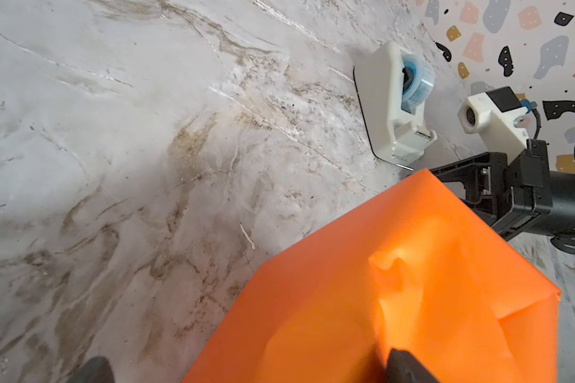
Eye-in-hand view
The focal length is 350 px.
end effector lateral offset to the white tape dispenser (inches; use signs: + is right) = 6
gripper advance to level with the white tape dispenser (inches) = 11
